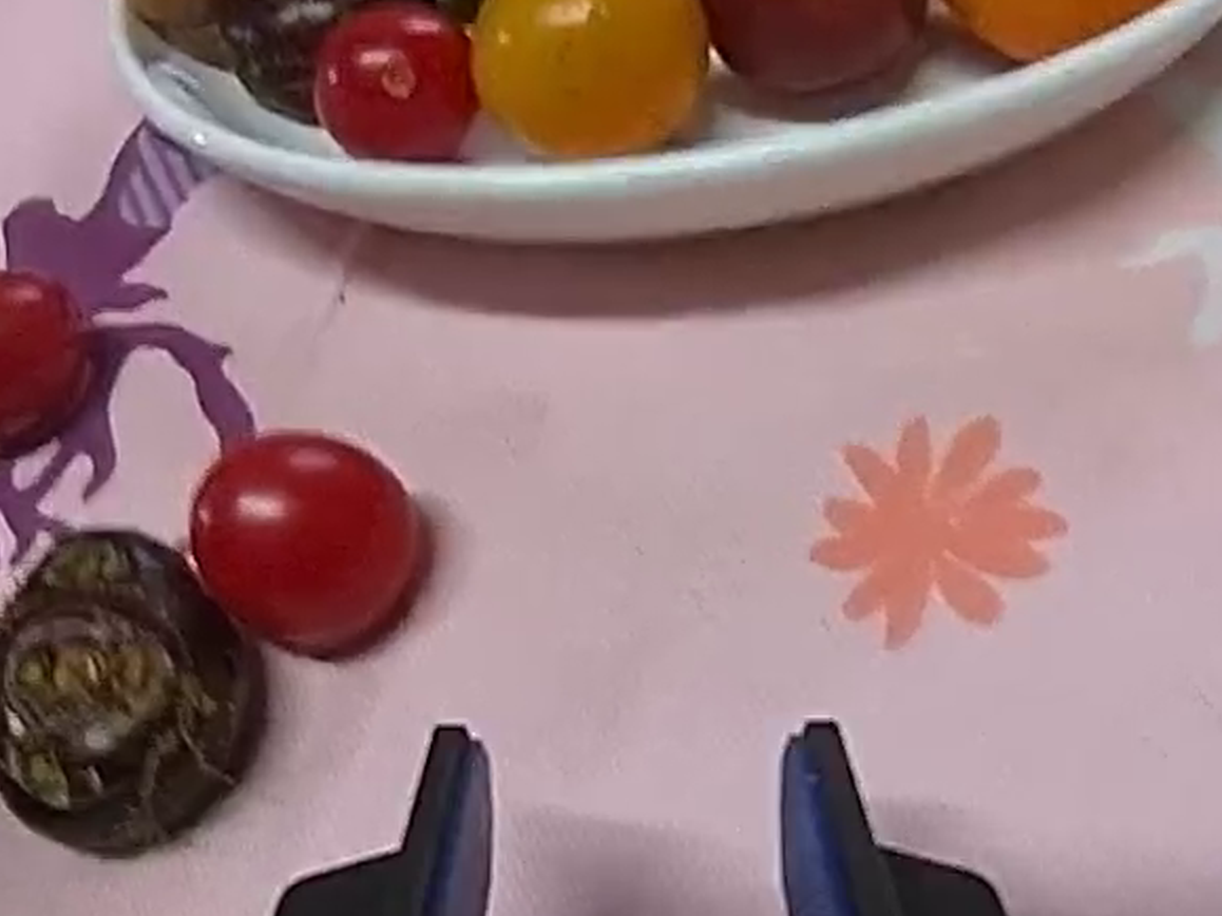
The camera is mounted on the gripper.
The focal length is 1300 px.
[request] Must the red tomato near (302, 522) go left or right to be in the horizontal centre of the picture?
[reply] right
[request] With the gripper fingers opening to 20 mm, is the red tomato near (302, 522) too wide to fit between them? Answer yes or no.
[reply] Yes
